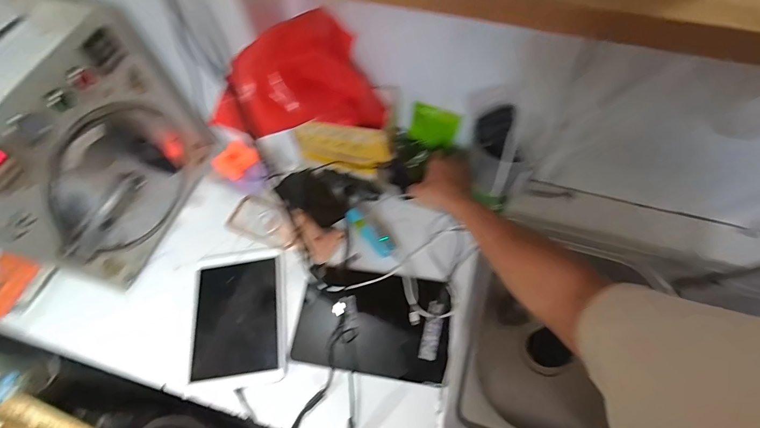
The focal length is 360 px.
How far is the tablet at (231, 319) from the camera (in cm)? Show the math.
Opposite edges: (236, 252), (236, 389)
Real size ~ 25.8 cm
Apparent size = 389 - 252 = 137 px
Distance from the camera = focal length * real size / apparent size = 360 * 25.8 / 137 = 67.8 cm
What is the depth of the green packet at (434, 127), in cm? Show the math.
Opposite edges: (411, 119), (457, 133)
Real size ~ 9.5 cm
Apparent size = sqrt((457 - 411)**2 + (133 - 119)**2) = 48 px
Distance from the camera = focal length * real size / apparent size = 360 * 9.5 / 48 = 71.2 cm
